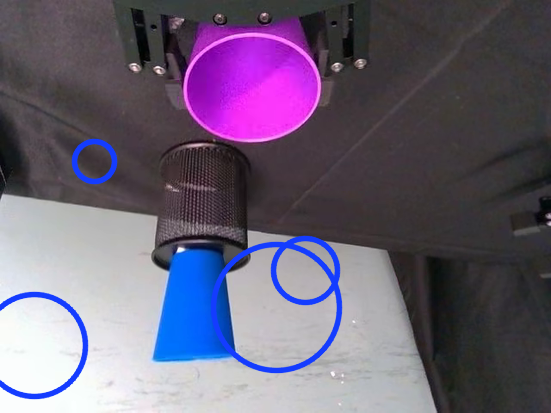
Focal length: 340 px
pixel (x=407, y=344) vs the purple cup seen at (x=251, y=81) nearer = the purple cup seen at (x=251, y=81)
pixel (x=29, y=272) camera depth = 56.5 cm
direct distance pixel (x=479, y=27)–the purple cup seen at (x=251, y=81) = 16.7 cm
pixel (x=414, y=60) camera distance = 24.3 cm
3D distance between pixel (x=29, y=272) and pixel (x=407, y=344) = 87.8 cm
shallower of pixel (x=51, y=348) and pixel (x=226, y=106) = pixel (x=226, y=106)
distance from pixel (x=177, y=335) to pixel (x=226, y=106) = 16.9 cm
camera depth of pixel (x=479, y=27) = 22.3 cm
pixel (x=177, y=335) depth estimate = 24.2 cm
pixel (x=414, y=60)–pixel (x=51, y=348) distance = 63.5 cm
